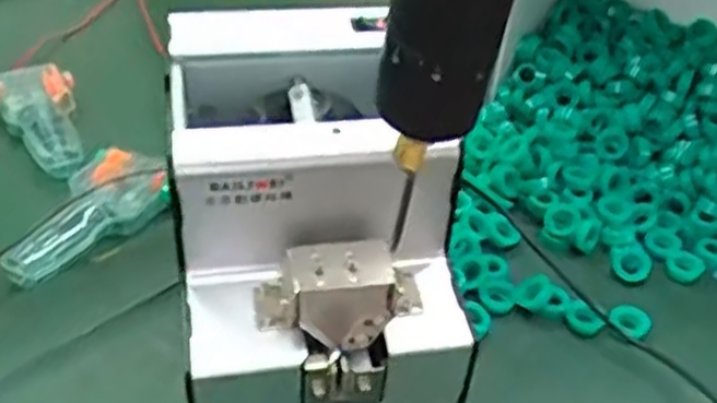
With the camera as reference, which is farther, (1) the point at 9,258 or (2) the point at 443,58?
(1) the point at 9,258

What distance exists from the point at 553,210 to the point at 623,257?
54mm

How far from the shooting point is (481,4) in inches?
9.41

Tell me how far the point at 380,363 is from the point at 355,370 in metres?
0.011

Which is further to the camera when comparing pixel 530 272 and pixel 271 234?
pixel 530 272

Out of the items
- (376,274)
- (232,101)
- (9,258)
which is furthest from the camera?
(9,258)

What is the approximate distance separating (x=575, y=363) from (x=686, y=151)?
0.619 feet

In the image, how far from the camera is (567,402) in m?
0.450

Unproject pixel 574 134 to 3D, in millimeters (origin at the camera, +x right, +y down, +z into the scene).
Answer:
(148, -46, 574)

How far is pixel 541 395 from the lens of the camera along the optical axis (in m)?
0.452

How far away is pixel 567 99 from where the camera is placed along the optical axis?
1.981ft

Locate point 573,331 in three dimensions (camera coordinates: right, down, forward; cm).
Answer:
(12.3, 7.5, 47.6)

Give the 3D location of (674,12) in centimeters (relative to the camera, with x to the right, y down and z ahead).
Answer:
(24.2, -14.5, 64.1)

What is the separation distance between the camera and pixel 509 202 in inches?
21.97

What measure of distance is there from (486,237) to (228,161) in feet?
0.734

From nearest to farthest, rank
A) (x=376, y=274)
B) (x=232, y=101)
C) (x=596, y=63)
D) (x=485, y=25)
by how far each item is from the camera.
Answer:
(x=485, y=25) → (x=376, y=274) → (x=232, y=101) → (x=596, y=63)

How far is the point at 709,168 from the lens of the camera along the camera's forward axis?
1.803 ft

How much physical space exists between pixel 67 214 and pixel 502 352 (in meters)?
0.272

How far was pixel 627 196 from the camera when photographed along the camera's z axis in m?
0.566

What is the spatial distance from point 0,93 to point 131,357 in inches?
11.01

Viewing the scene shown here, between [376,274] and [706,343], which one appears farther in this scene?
[706,343]

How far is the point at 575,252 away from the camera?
0.522 m

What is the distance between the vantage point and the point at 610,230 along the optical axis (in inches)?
21.04
